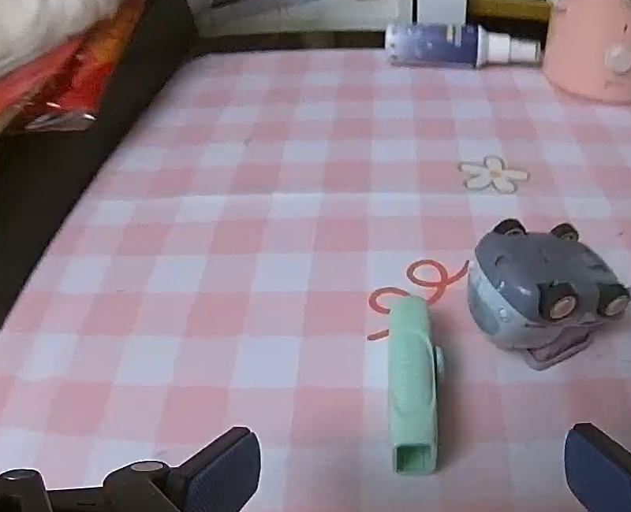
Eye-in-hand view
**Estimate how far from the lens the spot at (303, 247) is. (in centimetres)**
~28.9cm

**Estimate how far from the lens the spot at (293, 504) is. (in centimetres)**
~19.0cm

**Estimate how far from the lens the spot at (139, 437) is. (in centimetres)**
~21.6cm

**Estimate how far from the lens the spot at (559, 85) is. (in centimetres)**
~40.0cm

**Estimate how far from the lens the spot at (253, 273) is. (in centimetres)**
~27.9cm

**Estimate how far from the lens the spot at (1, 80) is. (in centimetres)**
~34.2cm

